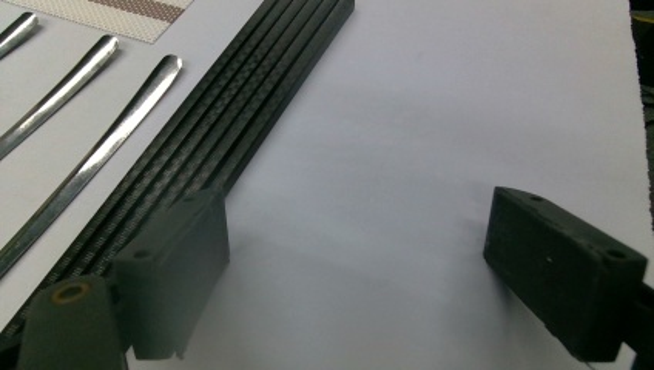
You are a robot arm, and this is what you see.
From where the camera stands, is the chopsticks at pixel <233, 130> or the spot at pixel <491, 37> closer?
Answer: The chopsticks at pixel <233, 130> is nearer the lens.
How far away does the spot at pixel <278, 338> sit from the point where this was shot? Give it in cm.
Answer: Estimated at 9.1 cm.
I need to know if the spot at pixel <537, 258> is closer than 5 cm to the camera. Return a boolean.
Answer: False
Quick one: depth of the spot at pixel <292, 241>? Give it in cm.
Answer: 10.4 cm or so.
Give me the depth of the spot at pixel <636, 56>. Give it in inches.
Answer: 5.6 in, roughly.
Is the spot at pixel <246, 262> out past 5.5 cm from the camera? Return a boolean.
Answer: True
